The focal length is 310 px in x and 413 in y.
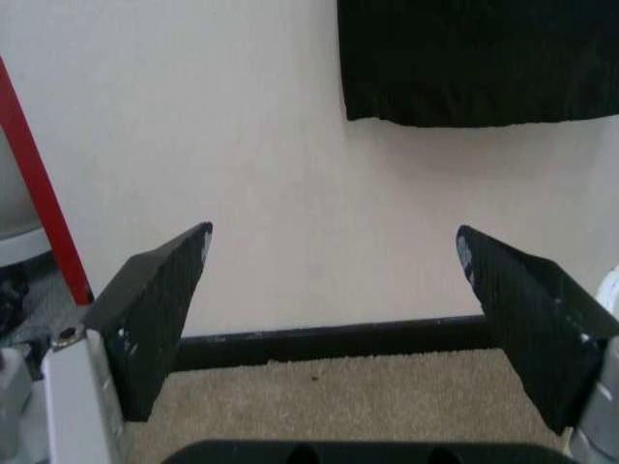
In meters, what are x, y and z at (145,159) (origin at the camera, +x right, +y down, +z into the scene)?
(-0.208, -0.072, 0.403)

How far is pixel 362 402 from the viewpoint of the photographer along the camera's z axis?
480mm

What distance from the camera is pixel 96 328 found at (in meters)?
0.073

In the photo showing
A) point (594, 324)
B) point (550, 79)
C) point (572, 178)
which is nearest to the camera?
point (594, 324)

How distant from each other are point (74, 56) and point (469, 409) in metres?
0.629

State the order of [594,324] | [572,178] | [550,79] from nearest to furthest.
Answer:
[594,324] < [550,79] < [572,178]

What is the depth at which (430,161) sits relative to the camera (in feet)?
1.347

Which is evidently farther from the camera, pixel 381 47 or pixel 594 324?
pixel 381 47

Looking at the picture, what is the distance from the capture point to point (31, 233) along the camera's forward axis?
0.697m

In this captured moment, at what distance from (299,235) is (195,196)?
147 millimetres

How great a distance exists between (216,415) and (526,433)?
45.4 centimetres

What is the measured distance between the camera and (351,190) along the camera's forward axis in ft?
1.393

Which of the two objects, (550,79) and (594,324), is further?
(550,79)

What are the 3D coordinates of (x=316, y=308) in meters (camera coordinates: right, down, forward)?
(0.016, 0.089, 0.501)

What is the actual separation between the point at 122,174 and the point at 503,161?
1.648 ft

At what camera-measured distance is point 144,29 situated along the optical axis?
13.57 inches

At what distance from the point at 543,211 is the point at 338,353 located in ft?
1.122

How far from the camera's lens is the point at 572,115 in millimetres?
325

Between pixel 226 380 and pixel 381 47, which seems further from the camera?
pixel 226 380

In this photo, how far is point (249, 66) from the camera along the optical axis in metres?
0.361

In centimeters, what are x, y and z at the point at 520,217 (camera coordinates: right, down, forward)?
(30.5, -1.8, 44.3)

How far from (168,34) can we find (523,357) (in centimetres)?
38.8

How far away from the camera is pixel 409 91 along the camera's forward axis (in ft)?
1.090
